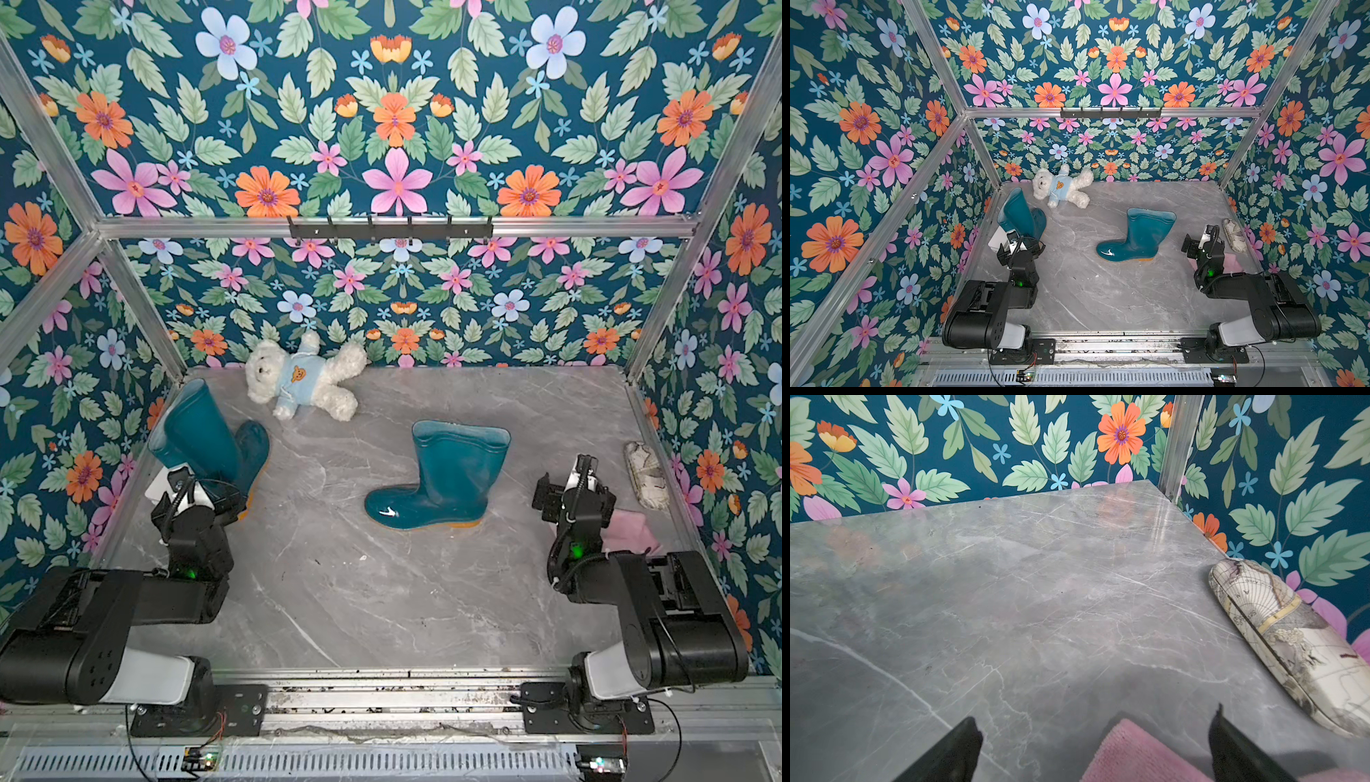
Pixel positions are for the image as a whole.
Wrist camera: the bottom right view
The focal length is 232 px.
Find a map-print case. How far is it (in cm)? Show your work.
Pixel: (1304, 653)
Endpoints: (1274, 676), (1329, 624)
Apparent size = sqrt((1329 - 1274)^2 + (676 - 624)^2) = 76 px
Physical size: about 5.6 cm
Distance from the camera = focal length * physical size / apparent size = 232 * 5.6 / 76 = 17.1 cm
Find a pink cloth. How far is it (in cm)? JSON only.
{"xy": [1139, 768], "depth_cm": 15.0}
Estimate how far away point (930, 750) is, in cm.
7.1
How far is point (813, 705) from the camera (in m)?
0.178
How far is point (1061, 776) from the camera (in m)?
0.149
